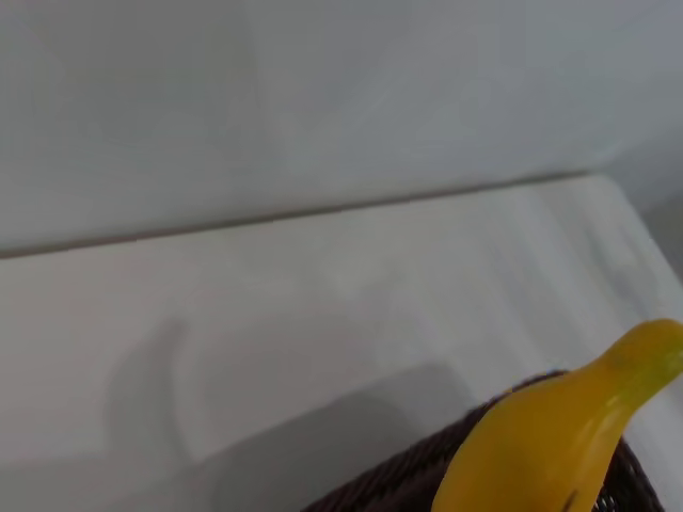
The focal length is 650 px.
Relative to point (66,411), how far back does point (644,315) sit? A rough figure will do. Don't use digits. thirty-three centimetres
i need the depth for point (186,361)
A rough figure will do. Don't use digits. thirty-seven centimetres
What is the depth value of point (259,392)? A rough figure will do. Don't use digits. thirty-eight centimetres
